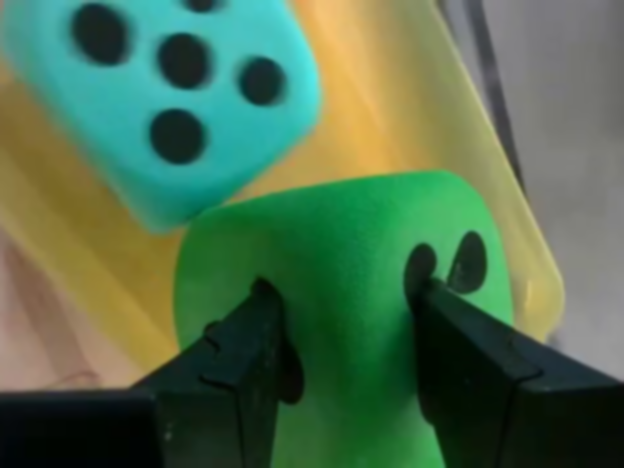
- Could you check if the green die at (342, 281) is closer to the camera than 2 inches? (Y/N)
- N
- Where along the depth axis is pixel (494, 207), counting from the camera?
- 9.1 inches
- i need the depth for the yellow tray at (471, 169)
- 9.0 inches
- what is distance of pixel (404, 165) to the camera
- 10.3 inches
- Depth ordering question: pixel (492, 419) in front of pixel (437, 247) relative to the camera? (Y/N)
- Y
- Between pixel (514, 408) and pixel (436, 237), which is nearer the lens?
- Pixel (514, 408)
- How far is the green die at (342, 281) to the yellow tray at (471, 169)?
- 6.7 inches
